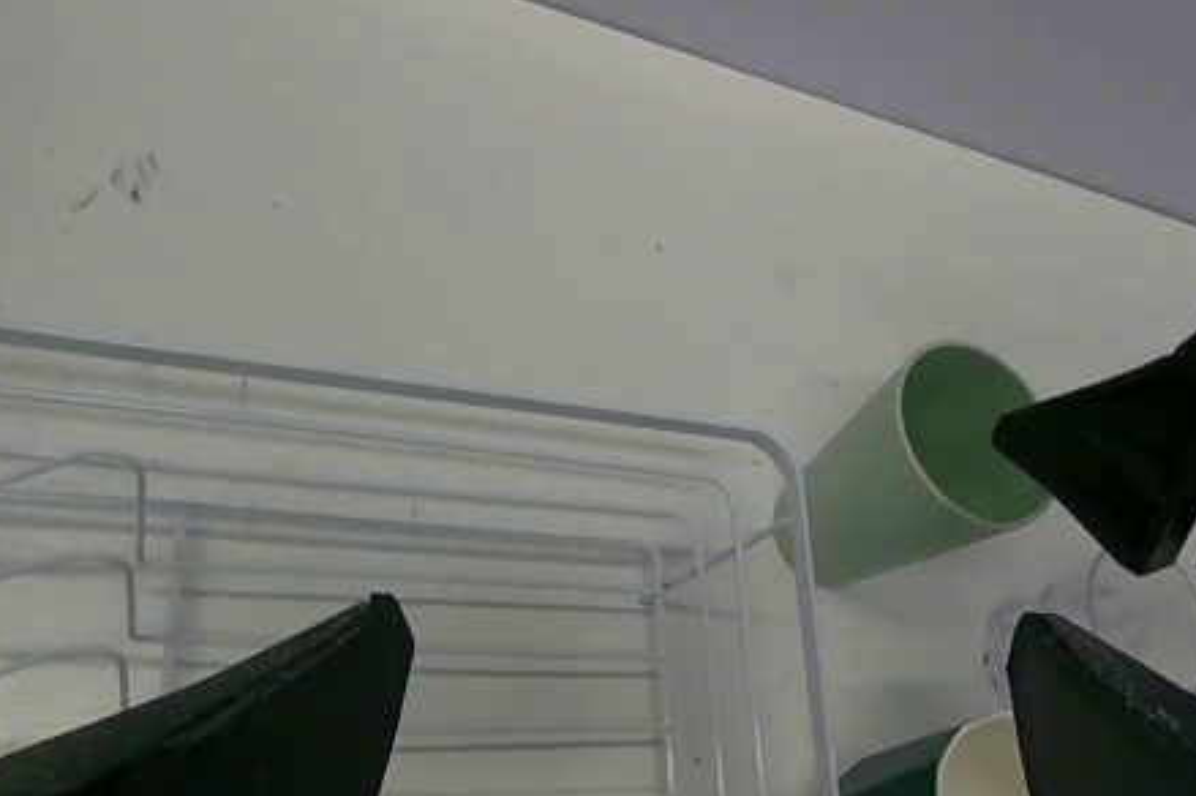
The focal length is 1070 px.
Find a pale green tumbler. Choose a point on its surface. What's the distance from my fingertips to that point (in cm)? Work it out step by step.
Where the fingertips would meet: pixel (705, 630), depth ≈ 14.9 cm
Pale green tumbler: pixel (911, 483), depth ≈ 43.5 cm
Forward = object depth - fingertip depth = 43.5 - 14.9 = 28.6 cm
Right of the fingertips ≈ 7.2 cm
Down from the fingertips ≈ -2.6 cm
Straight-line distance = sqrt(forward^2 + right^2 + down^2) = sqrt(28.6^2 + 7.2^2 + (-2.6)^2) = 29.6 cm
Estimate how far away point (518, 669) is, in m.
0.45
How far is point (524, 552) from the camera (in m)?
0.47
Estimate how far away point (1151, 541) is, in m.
0.32
